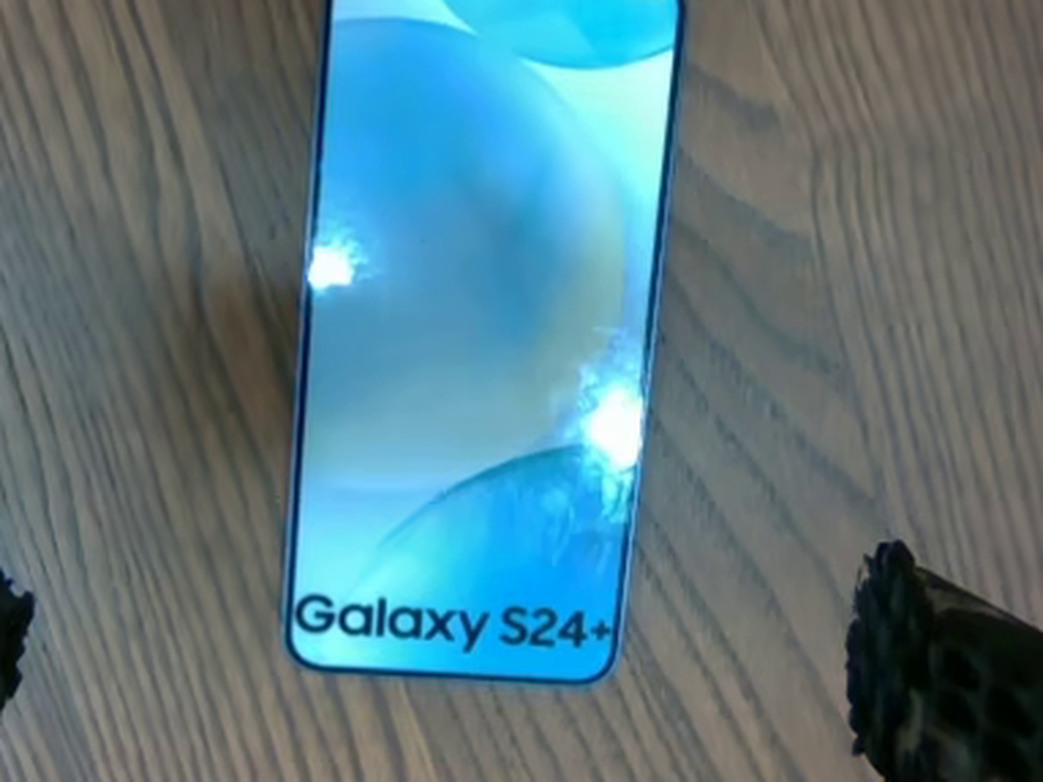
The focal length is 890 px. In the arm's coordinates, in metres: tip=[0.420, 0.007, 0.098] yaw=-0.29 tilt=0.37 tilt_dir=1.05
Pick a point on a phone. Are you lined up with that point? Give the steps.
Phone: pixel (502, 50)
Where the gripper would land: (401, 409)
Error right in the image ~ 0.021 m
Error up in the image ~ 0.076 m
Image right, in the arm's axes = (cos(yaw), sin(yaw)) = (cos(-0.29), sin(-0.29)) = (0.958, -0.286)
Image up, in the arm's axes = (-sin(yaw), cos(yaw)) = (0.286, 0.958)
Move = error right * image right + error up * image up = 0.021 * (0.958, -0.286) + 0.076 * (0.286, 0.958) = (0.042, 0.067) m
Goal = tip + move = (0.420, 0.007) + (0.042, 0.067) = (0.462, 0.074) m
Length of the move = sqrt(0.042**2 + 0.067**2) = 0.079 m
Lined up (within 0.02 m)? 0.079 >= 0.02, so no
